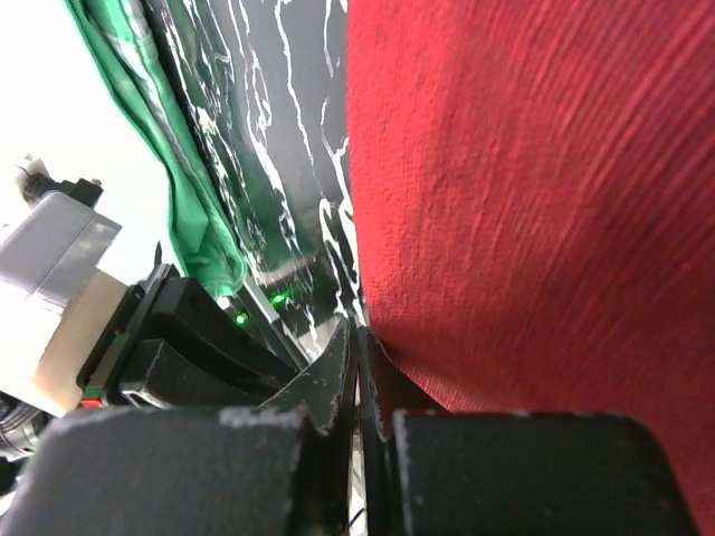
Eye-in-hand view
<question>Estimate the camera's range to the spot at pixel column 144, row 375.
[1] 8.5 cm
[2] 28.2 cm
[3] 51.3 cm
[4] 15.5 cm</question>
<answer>4</answer>
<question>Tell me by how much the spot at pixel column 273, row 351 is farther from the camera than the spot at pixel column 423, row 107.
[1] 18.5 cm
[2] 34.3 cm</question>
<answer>2</answer>
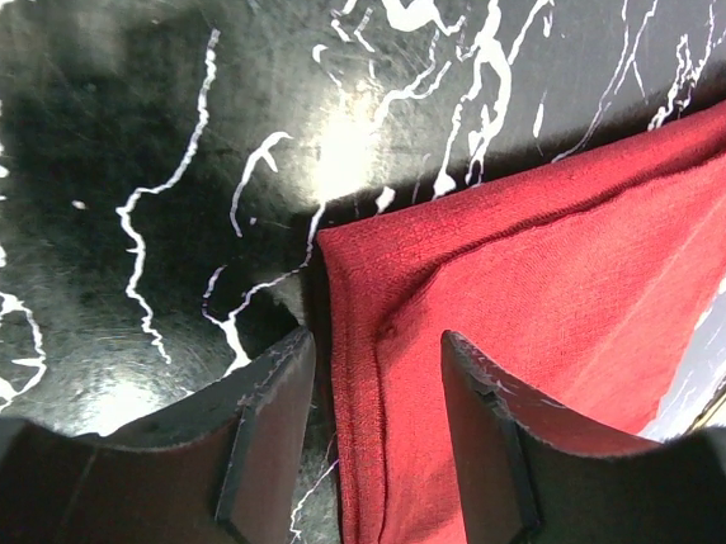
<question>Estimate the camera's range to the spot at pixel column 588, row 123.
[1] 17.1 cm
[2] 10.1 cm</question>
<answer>1</answer>
